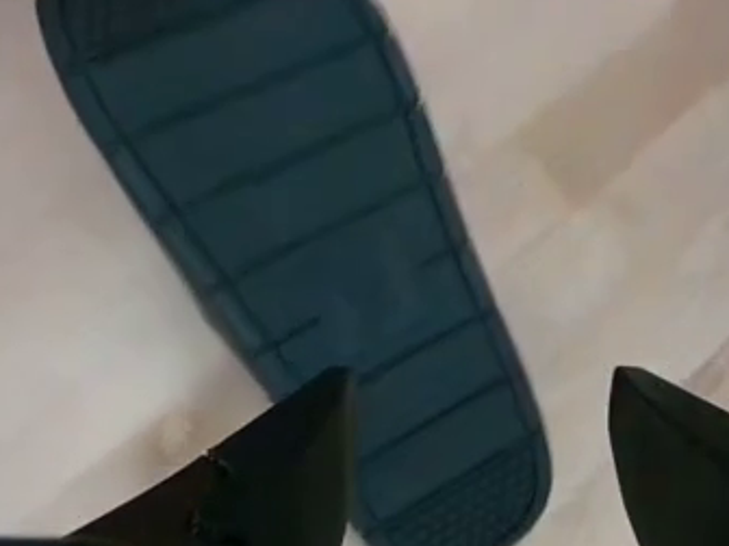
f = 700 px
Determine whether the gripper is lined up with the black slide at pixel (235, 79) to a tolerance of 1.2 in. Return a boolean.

False

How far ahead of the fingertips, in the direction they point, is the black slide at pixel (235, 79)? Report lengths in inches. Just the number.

5.5

